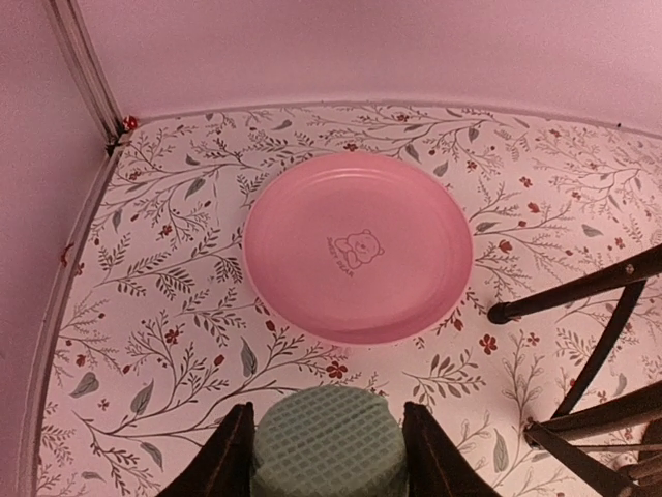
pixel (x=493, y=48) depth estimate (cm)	39
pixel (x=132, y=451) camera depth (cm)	21
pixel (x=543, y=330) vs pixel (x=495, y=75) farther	pixel (x=495, y=75)
